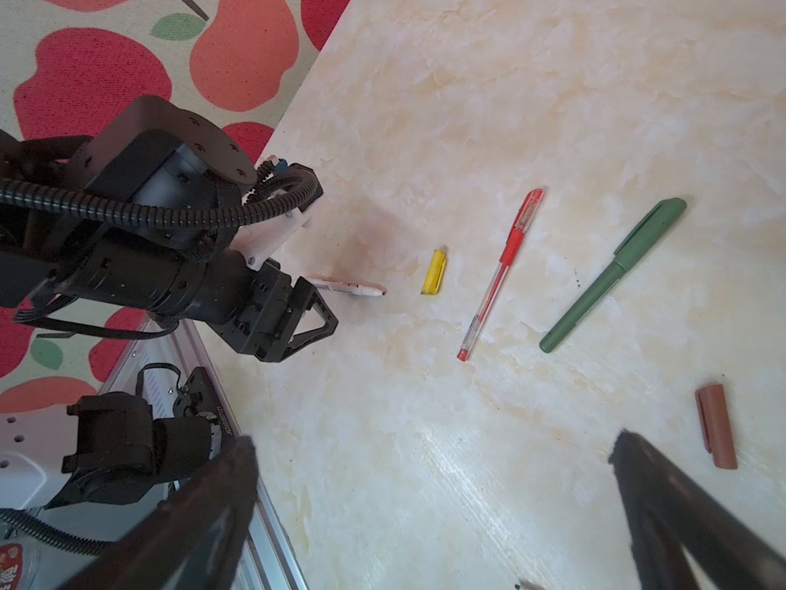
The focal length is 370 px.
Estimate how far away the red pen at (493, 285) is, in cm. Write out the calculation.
Real span ≈ 15.1 cm
Opposite edges: (461, 360), (537, 188)
Span in pixels = √((537 − 461)² + (360 − 188)²) = 188 px
Depth = focal length × real span / span in pixels = 370 × 15.1 / 188 = 29.7 cm
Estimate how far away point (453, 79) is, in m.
0.415
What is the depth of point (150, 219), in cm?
18.3
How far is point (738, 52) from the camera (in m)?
0.272
